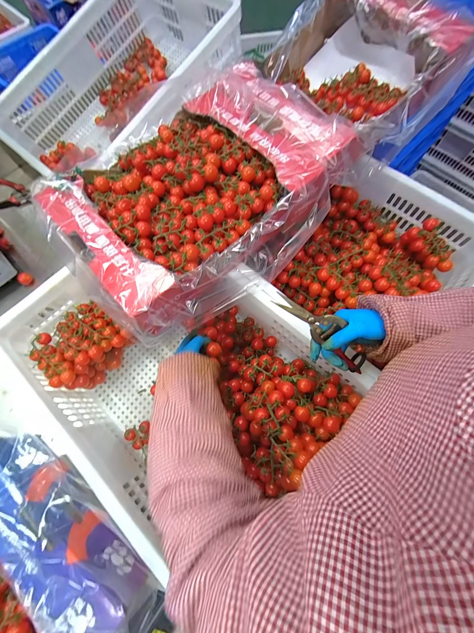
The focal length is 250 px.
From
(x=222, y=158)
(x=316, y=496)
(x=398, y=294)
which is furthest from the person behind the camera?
(x=398, y=294)

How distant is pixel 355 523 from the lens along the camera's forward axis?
0.571 feet

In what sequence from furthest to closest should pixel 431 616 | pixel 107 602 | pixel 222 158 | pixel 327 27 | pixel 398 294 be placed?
pixel 327 27
pixel 398 294
pixel 222 158
pixel 107 602
pixel 431 616

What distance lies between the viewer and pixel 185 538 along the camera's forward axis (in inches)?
9.99

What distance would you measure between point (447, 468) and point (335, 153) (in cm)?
45.3

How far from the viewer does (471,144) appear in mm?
1040

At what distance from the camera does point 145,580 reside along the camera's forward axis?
342mm

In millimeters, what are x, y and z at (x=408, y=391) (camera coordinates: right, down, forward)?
(152, 67, 226)

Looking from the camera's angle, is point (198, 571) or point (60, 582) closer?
point (198, 571)

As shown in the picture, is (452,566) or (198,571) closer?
(452,566)

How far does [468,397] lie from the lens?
0.162 m

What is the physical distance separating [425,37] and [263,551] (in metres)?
0.846

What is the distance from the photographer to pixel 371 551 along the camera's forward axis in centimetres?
16.0

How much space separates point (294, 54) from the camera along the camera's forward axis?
0.581 metres

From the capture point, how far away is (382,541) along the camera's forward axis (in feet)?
0.528

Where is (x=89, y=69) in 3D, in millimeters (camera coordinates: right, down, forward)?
(-446, -748, 769)

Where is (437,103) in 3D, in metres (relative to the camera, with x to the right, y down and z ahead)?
(0.394, -0.419, 0.499)

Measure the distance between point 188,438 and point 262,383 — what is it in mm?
177

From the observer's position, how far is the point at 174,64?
32.43 inches

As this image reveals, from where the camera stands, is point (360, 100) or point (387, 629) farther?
point (360, 100)

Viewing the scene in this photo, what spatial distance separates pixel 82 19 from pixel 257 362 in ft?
3.403

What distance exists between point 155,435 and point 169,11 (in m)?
1.117

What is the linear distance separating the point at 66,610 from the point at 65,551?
0.056 metres
